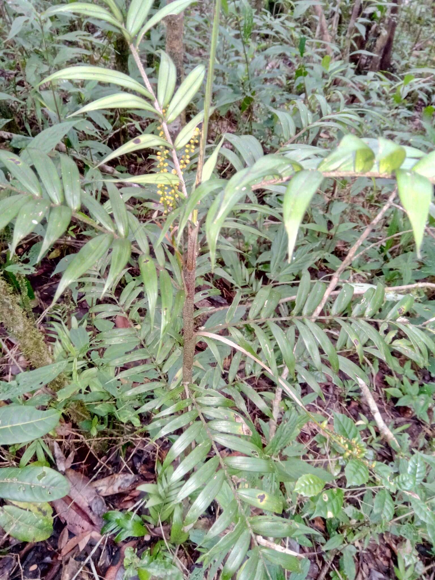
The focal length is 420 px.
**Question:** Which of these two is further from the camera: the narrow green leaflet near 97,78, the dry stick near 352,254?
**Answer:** The dry stick

